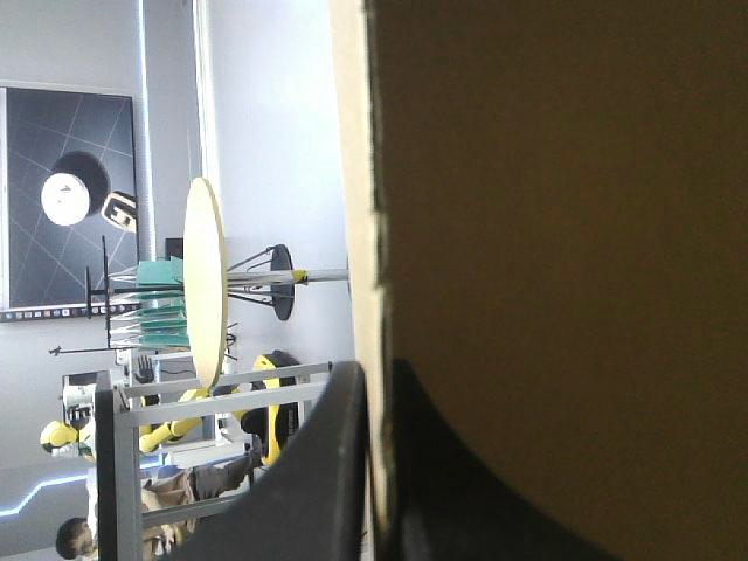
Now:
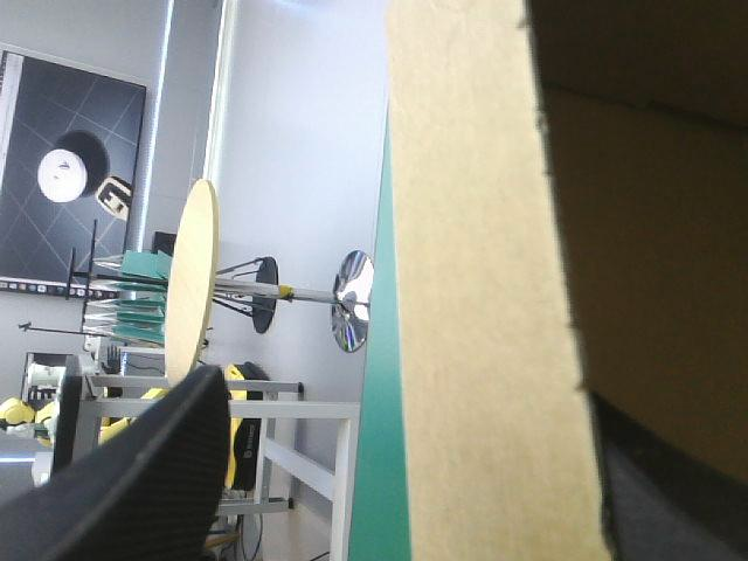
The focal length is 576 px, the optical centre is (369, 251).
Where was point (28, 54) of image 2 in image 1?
[10, 85]
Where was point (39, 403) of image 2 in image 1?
[79, 422]
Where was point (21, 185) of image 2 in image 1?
[27, 214]
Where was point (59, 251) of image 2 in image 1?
[75, 273]
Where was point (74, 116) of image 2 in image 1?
[66, 138]
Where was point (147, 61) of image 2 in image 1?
[128, 71]
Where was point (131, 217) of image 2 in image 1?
[140, 229]
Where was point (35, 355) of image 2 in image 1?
[71, 377]
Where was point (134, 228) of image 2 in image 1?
[145, 238]
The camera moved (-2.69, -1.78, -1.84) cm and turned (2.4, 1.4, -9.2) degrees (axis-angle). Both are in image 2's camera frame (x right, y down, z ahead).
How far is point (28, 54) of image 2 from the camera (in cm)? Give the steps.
Match in image 1: (10, 85)
Lens distortion: small
Corrected for the turn = (10, 85) rotated by (-2.4, -1.4, 9.2) degrees = (25, 52)
Disparity in x = 25 − 28 = -3 px, too small to triangulate
Estimated depth ≈ 534.8 cm
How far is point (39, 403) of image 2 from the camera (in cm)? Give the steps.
Match in image 1: (79, 422)
Lens distortion: small
Corrected for the turn = (79, 422) rotated by (-2.4, -1.4, 9.2) degrees = (31, 400)
Disparity in x = 31 − 39 = -8 px, too small to triangulate
Estimated depth ≈ 305.7 cm
